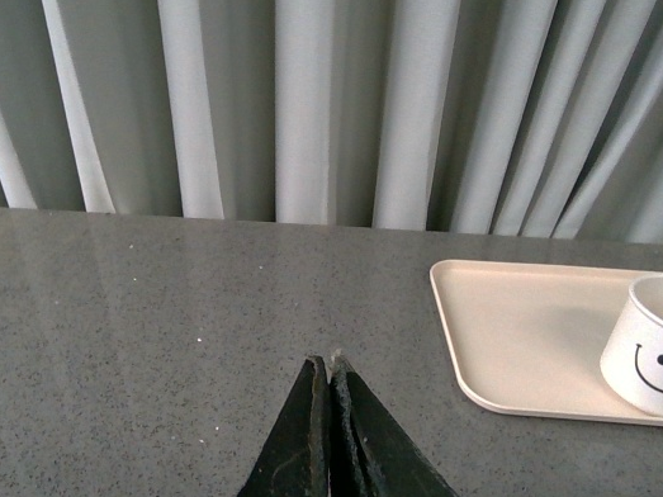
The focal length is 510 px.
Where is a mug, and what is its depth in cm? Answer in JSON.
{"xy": [643, 354], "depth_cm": 39.0}
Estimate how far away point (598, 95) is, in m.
0.544
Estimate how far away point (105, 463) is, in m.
0.362
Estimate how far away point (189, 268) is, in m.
0.590
